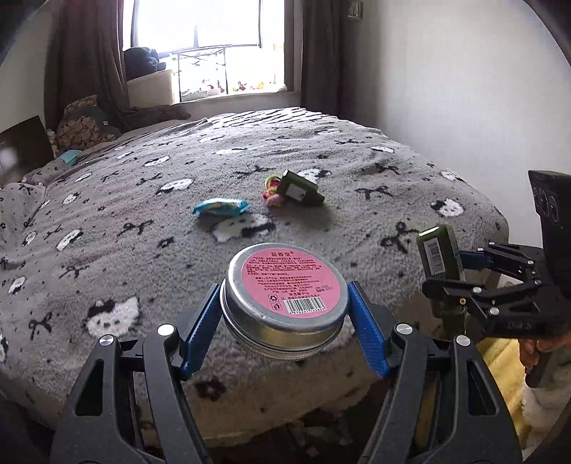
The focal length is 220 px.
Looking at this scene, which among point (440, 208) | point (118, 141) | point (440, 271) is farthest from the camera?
point (118, 141)

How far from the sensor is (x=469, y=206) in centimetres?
37.3

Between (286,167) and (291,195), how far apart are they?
6.89 inches

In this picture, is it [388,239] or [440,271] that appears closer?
[440,271]

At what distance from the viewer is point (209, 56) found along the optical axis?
1.565 m

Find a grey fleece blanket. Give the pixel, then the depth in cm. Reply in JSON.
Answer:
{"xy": [142, 221], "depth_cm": 36.1}

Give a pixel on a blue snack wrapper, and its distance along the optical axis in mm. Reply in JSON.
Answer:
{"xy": [221, 206], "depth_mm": 346}

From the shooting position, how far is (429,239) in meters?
0.153

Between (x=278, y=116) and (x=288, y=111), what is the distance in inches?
6.10

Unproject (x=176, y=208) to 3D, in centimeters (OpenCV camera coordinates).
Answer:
(-21.1, -4.1, 38.6)

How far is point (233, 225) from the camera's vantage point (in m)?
0.339

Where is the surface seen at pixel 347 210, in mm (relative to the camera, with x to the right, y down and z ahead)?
(105, -34, 366)

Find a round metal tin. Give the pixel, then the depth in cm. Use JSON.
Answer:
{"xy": [285, 286], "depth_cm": 10.0}

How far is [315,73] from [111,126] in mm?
1654

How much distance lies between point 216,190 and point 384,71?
1681mm

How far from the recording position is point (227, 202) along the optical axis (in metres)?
0.341

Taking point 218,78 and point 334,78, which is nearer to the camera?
point 334,78

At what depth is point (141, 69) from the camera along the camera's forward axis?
1066mm

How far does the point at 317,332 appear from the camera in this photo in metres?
0.085

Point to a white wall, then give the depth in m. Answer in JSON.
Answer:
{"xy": [445, 89], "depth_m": 0.874}

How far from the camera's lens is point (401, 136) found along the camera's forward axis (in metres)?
1.379
